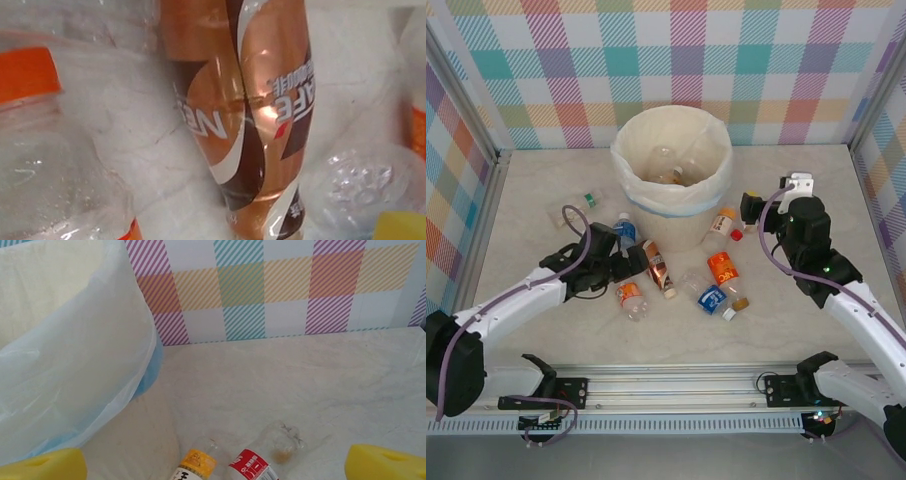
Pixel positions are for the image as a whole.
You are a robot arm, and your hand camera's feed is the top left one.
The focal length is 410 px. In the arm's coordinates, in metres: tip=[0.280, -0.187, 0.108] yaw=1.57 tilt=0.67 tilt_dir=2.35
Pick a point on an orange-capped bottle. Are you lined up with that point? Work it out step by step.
Orange-capped bottle: at (42, 182)
Going straight down, the gripper lands at: (94, 184)
Offset right in the picture ≈ -0.017 m
Offset up in the picture ≈ 0.002 m
Picture right, in the arm's axes = (cos(yaw), sin(yaw)) = (cos(1.57), sin(1.57)) = (0.001, 1.000)
Picture up, in the arm's axes = (-sin(yaw), cos(yaw)) = (-1.000, 0.001)
Move = offset right * picture right + offset up * picture up = -0.017 * (0.001, 1.000) + 0.002 * (-1.000, 0.001) = (-0.002, -0.017) m
New position = tip + move = (0.280, -0.187) + (-0.002, -0.017) = (0.278, -0.204) m
Distance to move = sqrt((-0.002)^2 + (-0.017)^2) = 0.017 m
Lined up (within 0.02 m)? 0.017 < 0.02, so yes
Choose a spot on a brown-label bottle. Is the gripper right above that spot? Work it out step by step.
Brown-label bottle: at (238, 108)
Going straight down, the gripper lands at: (94, 184)
Offset right in the picture ≈ 0.053 m
Offset up in the picture ≈ 0.024 m
Picture right, in the arm's axes = (cos(yaw), sin(yaw)) = (cos(1.57), sin(1.57)) = (0.001, 1.000)
Picture up, in the arm's axes = (-sin(yaw), cos(yaw)) = (-1.000, 0.001)
Move = offset right * picture right + offset up * picture up = 0.053 * (0.001, 1.000) + 0.024 * (-1.000, 0.001) = (-0.024, 0.053) m
New position = tip + move = (0.280, -0.187) + (-0.024, 0.053) = (0.256, -0.134) m
Distance to move = sqrt((-0.024)^2 + 0.053^2) = 0.058 m
Lined up (within 0.02 m)? 0.058 >= 0.02, so no
